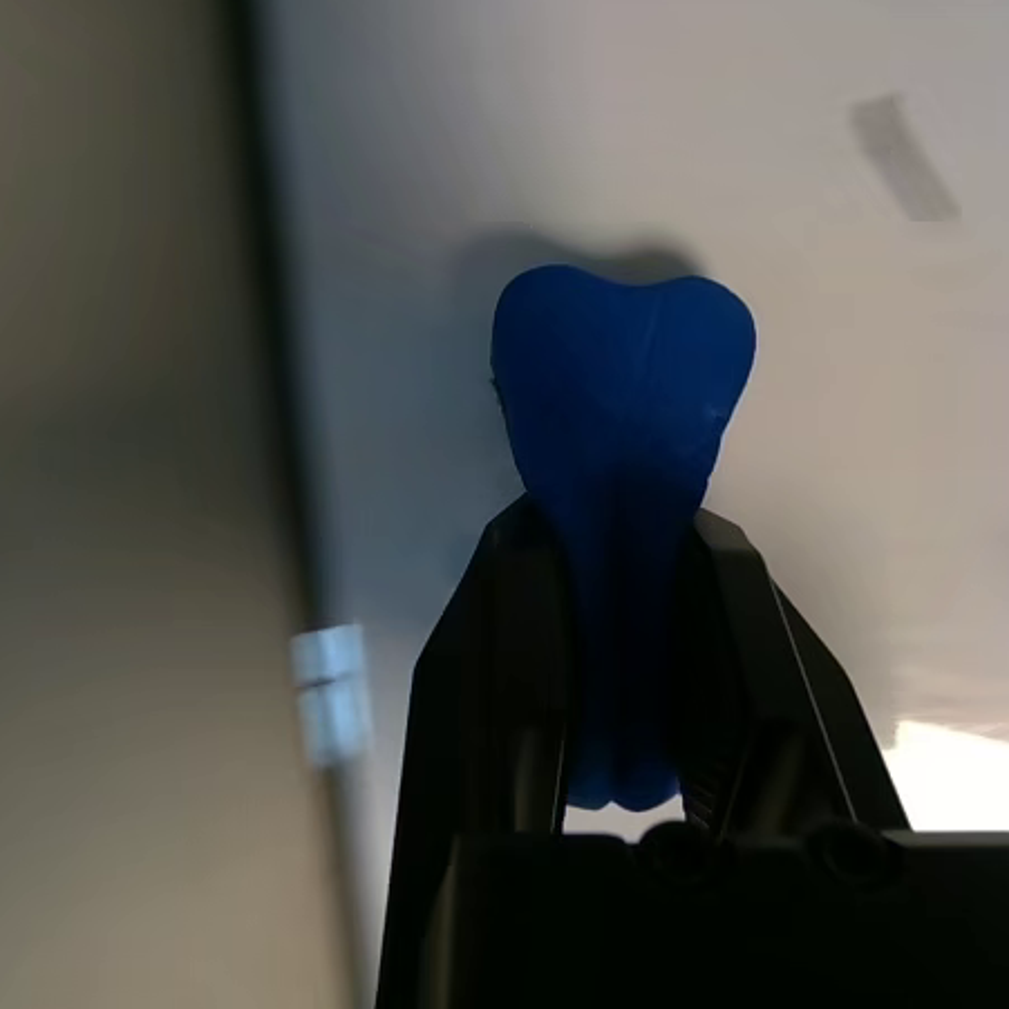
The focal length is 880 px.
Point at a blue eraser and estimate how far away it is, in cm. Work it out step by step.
Pixel: (620, 376)
Edge pixels: (584, 805), (628, 286)
Size in pixels = √((628 - 584)² + (805 - 286)²) = 521 px
Real size ≈ 7.1 cm
Depth = focal length · real size / size in pixels = 880 · 7.1 / 521 = 12.0 cm
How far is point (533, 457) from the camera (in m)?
0.121
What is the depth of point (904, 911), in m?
0.061
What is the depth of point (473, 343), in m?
0.141
